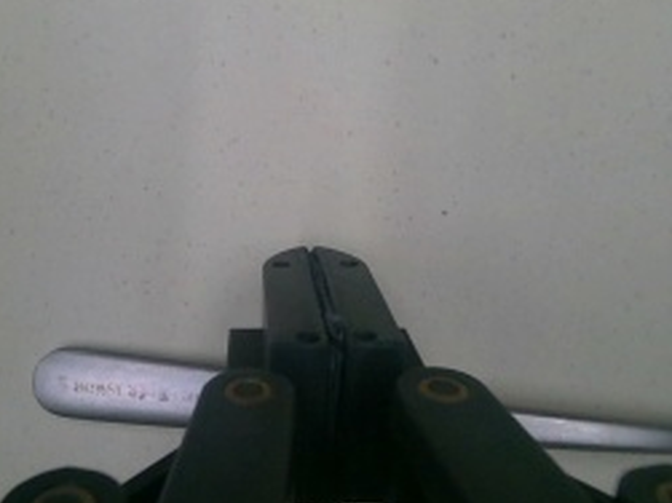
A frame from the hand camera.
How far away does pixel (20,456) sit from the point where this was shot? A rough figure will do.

0.11m

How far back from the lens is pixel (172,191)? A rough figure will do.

0.11m

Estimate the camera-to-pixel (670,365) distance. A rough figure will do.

0.12m

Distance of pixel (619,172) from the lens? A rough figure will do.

0.12m

